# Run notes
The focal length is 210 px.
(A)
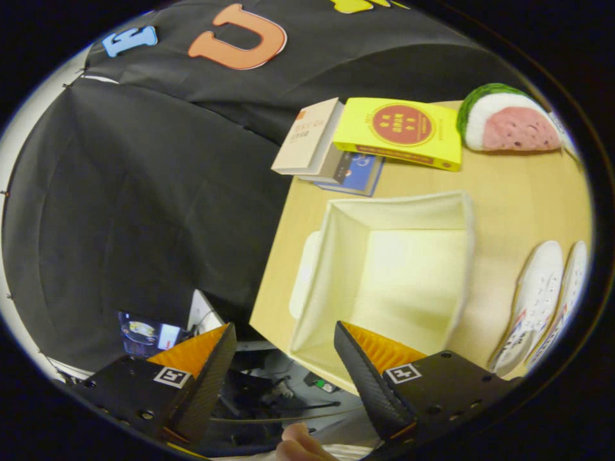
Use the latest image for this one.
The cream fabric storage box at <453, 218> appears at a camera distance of 23.2 centimetres.
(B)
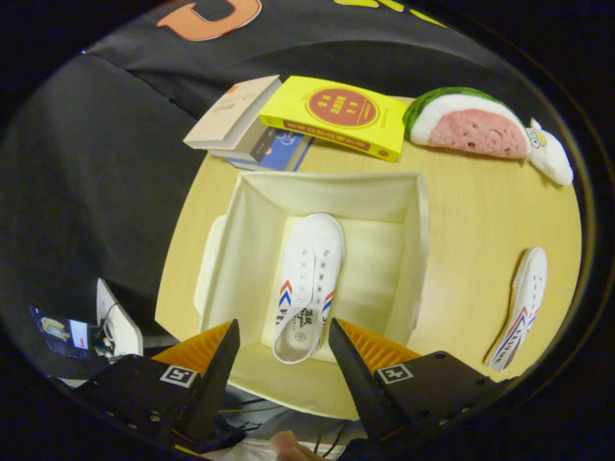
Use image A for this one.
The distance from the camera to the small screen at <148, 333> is 56.7 centimetres.
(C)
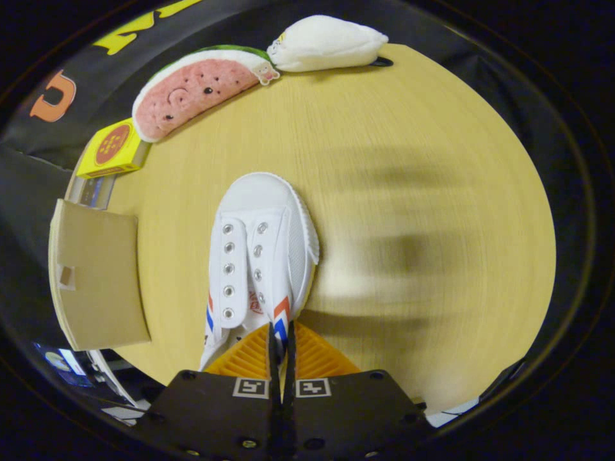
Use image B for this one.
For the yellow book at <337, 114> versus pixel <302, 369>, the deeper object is the yellow book at <337, 114>.
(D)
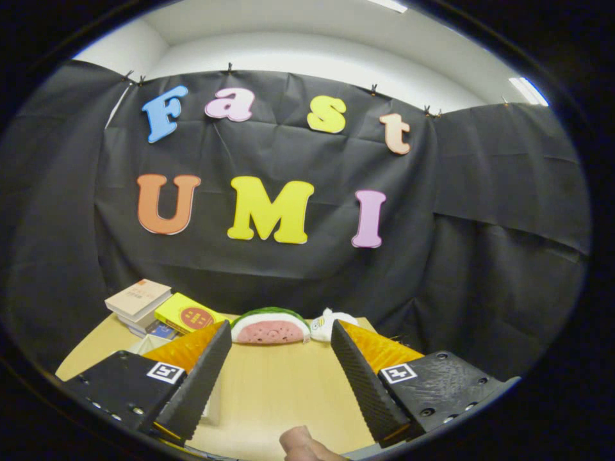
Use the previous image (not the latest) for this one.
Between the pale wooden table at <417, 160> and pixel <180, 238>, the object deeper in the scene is pixel <180, 238>.
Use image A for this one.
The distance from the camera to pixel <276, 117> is 70.3 centimetres.
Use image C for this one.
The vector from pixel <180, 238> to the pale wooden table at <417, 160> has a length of 30.6 centimetres.
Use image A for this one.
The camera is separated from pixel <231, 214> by 86.9 centimetres.
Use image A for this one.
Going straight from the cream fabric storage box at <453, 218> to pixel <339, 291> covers 21.7 centimetres.
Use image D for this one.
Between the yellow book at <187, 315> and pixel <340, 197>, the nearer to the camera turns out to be the yellow book at <187, 315>.
